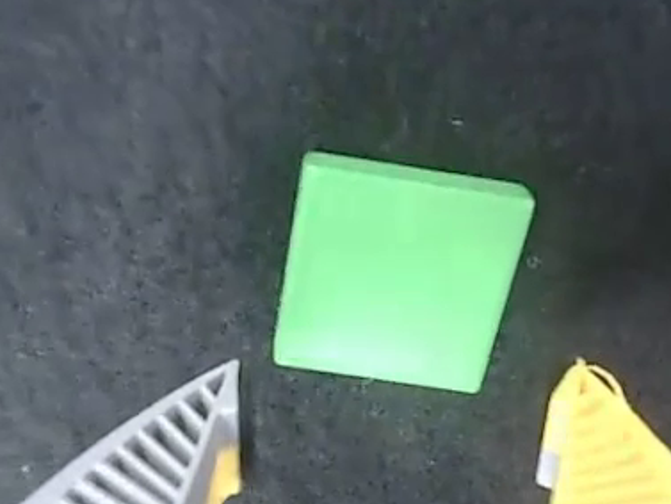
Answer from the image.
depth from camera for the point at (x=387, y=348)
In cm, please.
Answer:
That's 12.8 centimeters.
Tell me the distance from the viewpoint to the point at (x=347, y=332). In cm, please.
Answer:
About 12.7 centimeters.
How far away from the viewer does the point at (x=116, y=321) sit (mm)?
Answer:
That's 134 millimeters.
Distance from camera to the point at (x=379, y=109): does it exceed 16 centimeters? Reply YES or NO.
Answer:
NO
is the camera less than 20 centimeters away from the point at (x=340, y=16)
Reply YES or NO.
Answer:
YES
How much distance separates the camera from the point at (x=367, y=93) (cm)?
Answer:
12.2 centimeters or so.
